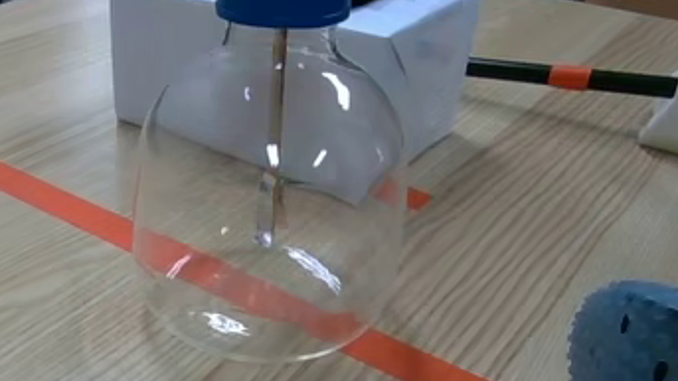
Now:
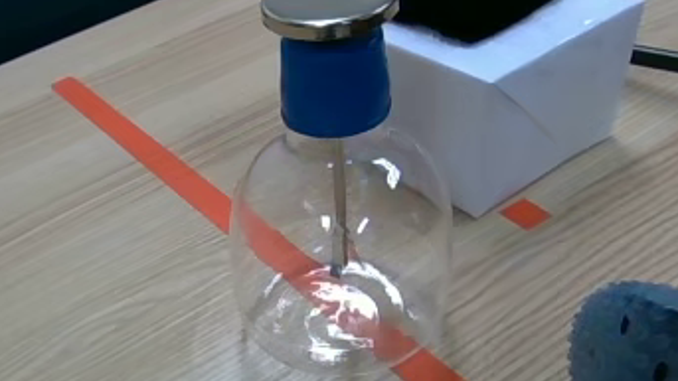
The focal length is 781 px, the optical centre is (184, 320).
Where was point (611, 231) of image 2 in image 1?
[495, 207]
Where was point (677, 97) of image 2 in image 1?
[491, 103]
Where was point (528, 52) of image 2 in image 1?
[406, 16]
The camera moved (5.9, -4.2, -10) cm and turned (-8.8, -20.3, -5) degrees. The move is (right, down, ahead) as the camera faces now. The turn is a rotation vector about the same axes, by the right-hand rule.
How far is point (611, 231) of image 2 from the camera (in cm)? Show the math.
In image 1: (495, 207)
Lens distortion: small
Without the rotation = (495, 207) rotated by (8.8, 20.3, 5) degrees = (929, 84)
Shift in x = 929 − 611 = 318 px
Pixels from centre = 929 − 184 = 745 px
Depth = (focal length × move right − pixels from centre × move ahead) ÷ shift = (781 × 5.9 − 745 × (-10)) ÷ 318 = (4607.9 − (-7450)) ÷ 318 = 12057.9 ÷ 318 = 37.9 cm
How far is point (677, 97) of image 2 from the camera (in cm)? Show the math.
In image 1: (491, 103)
Lens distortion: small
Without the rotation = (491, 103) rotated by (8.8, 20.3, 5) degrees = (952, -60)
Shift in x = 952 − 677 = 275 px
Pixels from centre = 952 − 184 = 768 px
Depth = (focal length × move right − pixels from centre × move ahead) ÷ shift = (781 × 5.9 − 768 × (-10)) ÷ 275 = (4607.9 − (-7680)) ÷ 275 = 12287.9 ÷ 275 = 44.7 cm
